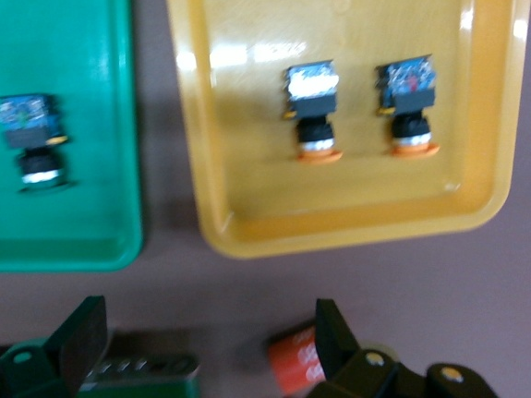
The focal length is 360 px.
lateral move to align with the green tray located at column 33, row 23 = Left: 146 millimetres.
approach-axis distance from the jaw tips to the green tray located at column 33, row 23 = 131 millimetres.
